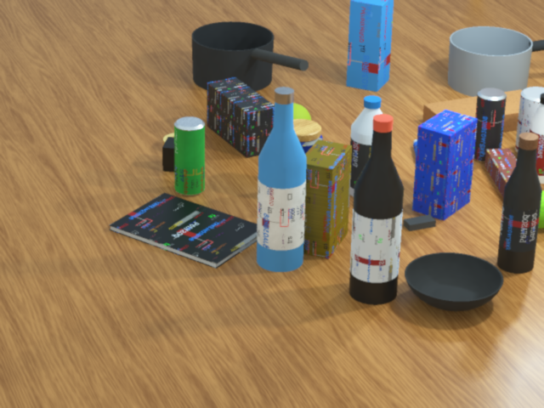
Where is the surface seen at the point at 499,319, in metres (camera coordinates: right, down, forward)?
(0.350, 0.177, 2.353)

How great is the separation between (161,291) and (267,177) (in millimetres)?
244

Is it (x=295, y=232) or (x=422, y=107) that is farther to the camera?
(x=422, y=107)

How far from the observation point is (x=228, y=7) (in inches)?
141.01

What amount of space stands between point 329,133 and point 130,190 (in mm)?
449

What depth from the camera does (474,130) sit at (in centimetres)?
263.7

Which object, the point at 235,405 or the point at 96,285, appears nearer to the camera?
the point at 235,405

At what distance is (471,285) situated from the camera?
242.9 centimetres

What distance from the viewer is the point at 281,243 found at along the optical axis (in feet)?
8.023

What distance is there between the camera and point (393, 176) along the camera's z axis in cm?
230.4

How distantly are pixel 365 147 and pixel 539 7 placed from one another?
3.723 ft

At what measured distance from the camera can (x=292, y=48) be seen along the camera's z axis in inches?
131.96

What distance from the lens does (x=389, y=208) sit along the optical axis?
2310 millimetres

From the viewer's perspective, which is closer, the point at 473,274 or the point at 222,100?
the point at 473,274

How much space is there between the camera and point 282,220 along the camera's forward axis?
95.54 inches

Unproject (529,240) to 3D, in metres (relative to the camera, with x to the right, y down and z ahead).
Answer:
(0.414, 0.059, 2.457)

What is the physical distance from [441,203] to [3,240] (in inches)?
29.31
